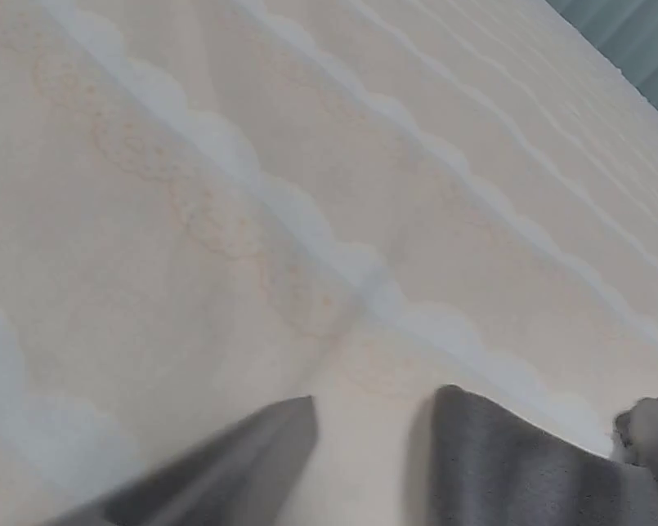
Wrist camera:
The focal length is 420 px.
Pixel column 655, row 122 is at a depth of 23.7 inches.
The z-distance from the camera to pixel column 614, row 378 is 5.4 inches.
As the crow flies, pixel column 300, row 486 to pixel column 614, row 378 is 4.9 inches.
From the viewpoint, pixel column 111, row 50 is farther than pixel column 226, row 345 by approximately 1.1 inches.
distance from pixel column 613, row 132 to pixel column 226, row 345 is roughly 17.1 inches
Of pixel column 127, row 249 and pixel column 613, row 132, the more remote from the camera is pixel column 613, row 132.
